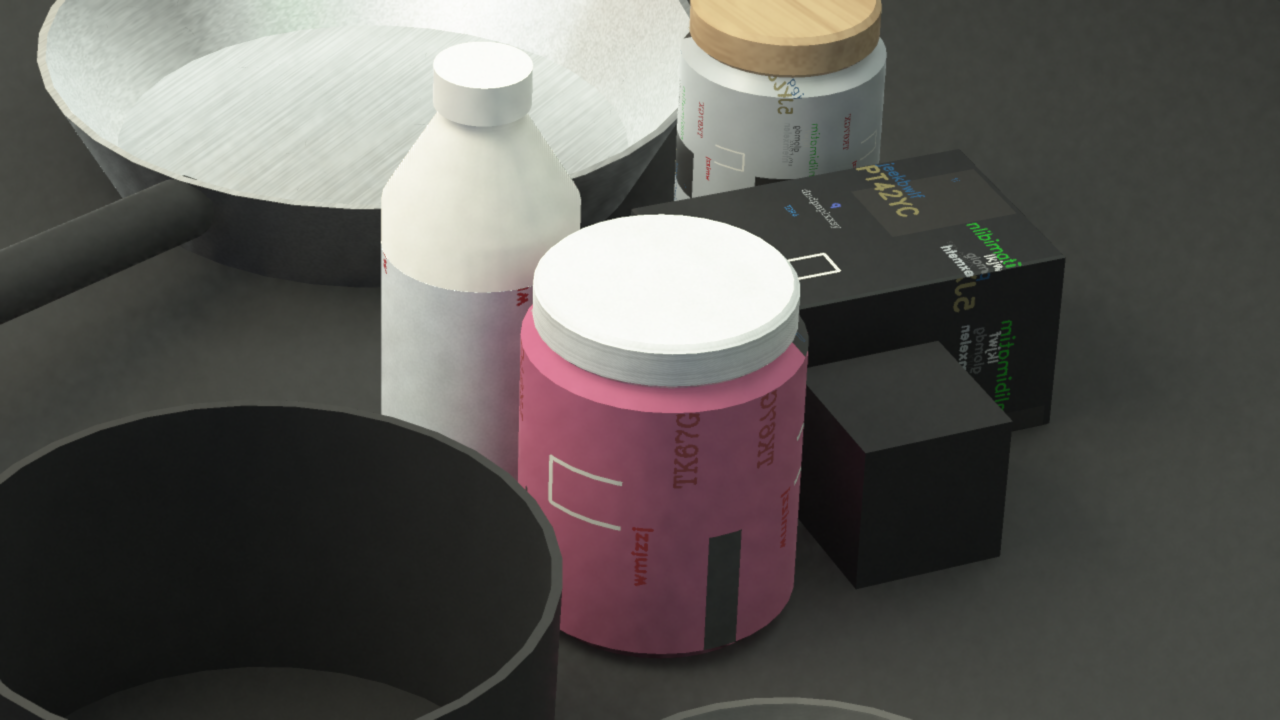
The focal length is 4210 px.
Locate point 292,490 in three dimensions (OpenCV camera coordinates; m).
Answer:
(-0.101, 0.038, 1.228)

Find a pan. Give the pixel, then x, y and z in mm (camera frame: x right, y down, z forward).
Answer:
[315,122], at (-119, -87, 1547)

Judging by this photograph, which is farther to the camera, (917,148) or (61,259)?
(917,148)

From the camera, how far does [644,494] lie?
123.8 centimetres

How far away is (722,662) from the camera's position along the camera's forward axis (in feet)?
4.18

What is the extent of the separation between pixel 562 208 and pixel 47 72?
280 millimetres

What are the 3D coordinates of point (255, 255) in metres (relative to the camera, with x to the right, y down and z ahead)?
(-0.132, -0.036, 1.449)

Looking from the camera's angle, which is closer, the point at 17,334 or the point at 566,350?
the point at 566,350

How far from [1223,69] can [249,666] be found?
532mm

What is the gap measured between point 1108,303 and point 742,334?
274 millimetres

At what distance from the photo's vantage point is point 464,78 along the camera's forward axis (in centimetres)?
126.4

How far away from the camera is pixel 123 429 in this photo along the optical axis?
1204mm

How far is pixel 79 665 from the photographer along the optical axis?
1.23 meters

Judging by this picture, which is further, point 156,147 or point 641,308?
point 156,147

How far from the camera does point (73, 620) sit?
4.011ft

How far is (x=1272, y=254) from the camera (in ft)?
4.90

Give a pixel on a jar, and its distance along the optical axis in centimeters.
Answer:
(665, 430), 122.5 centimeters

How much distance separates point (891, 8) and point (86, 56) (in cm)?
32.2

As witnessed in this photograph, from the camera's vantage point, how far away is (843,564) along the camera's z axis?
4.316 ft
